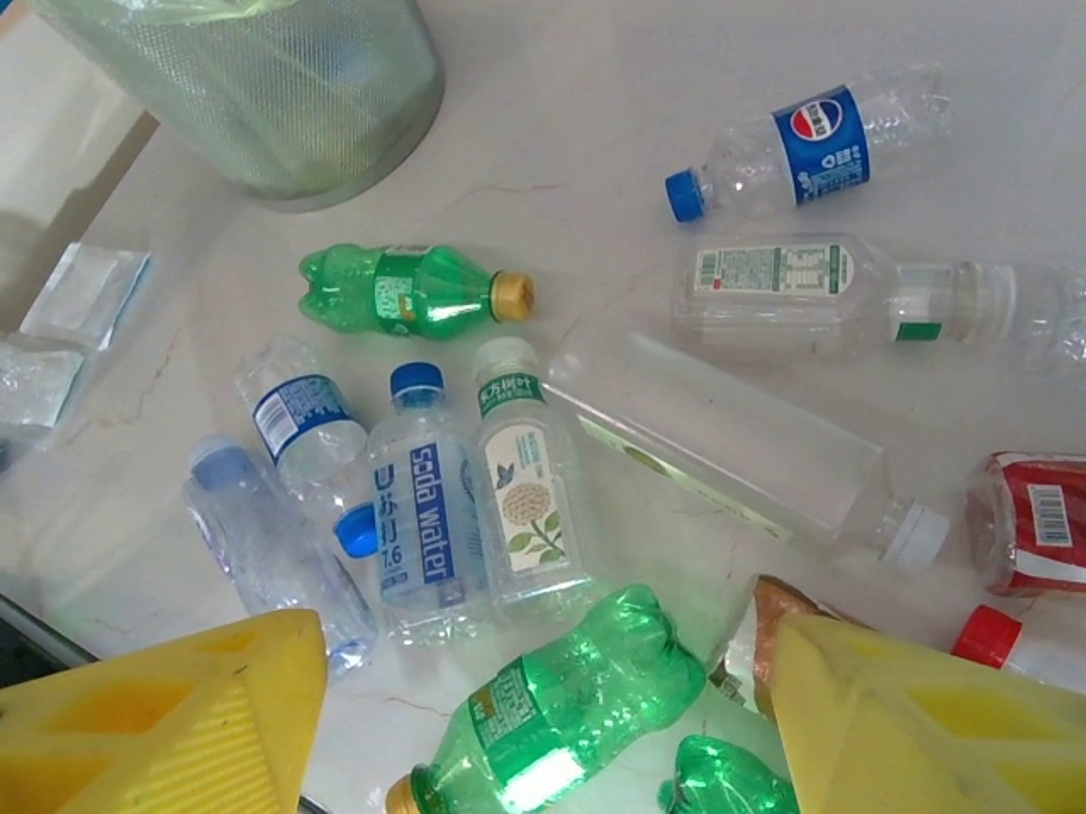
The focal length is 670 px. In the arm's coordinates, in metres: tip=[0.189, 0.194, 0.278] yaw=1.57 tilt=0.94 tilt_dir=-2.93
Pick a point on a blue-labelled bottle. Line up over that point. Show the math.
Blue-labelled bottle: pixel (435, 594)
Going straight down, the gripper lands at: (690, 697)
Offset right in the picture ≈ -0.118 m
Offset up in the picture ≈ 0.047 m
Picture right, in the arm's axes = (cos(yaw), sin(yaw)) = (cos(1.57), sin(1.57)) = (0.001, 1.000)
Picture up, in the arm's axes = (-sin(yaw), cos(yaw)) = (-1.000, 0.001)
Move = offset right × picture right + offset up × picture up = -0.118 × (0.001, 1.000) + 0.047 × (-1.000, 0.001) = (-0.047, -0.118) m
Goal = tip + move = (0.189, 0.194) + (-0.047, -0.118) = (0.142, 0.076) m
Length of the move = √((-0.047)² + (-0.118)²) = 0.127 m
Already lined up (within 0.02 m)? 0.127 ≥ 0.02, so no
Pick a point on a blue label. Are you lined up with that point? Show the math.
Blue label: pixel (820, 128)
Going straight down, the gripper lands at: (690, 697)
Offset right in the picture ≈ 0.099 m
Offset up in the picture ≈ 0.288 m
Picture right, in the arm's axes = (cos(yaw), sin(yaw)) = (cos(1.57), sin(1.57)) = (0.001, 1.000)
Picture up, in the arm's axes = (-sin(yaw), cos(yaw)) = (-1.000, 0.001)
Move = offset right × picture right + offset up × picture up = 0.099 × (0.001, 1.000) + 0.288 × (-1.000, 0.001) = (-0.288, 0.099) m
Goal = tip + move = (0.189, 0.194) + (-0.288, 0.099) = (-0.099, 0.293) m
Length of the move = √((-0.288)² + 0.099²) = 0.305 m
Lined up (within 0.02 m)? 0.305 ≥ 0.02, so no
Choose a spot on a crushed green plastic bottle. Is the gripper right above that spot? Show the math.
Crushed green plastic bottle: pixel (428, 292)
Going straight down, the gripper lands at: (690, 697)
Offset right in the picture ≈ -0.136 m
Offset up in the picture ≈ 0.228 m
Picture right, in the arm's axes = (cos(yaw), sin(yaw)) = (cos(1.57), sin(1.57)) = (0.001, 1.000)
Picture up, in the arm's axes = (-sin(yaw), cos(yaw)) = (-1.000, 0.001)
Move = offset right × picture right + offset up × picture up = -0.136 × (0.001, 1.000) + 0.228 × (-1.000, 0.001) = (-0.228, -0.136) m
Goal = tip + move = (0.189, 0.194) + (-0.228, -0.136) = (-0.039, 0.058) m
Length of the move = √((-0.228)² + (-0.136)²) = 0.265 m
Lined up (within 0.02 m)? 0.265 ≥ 0.02, so no
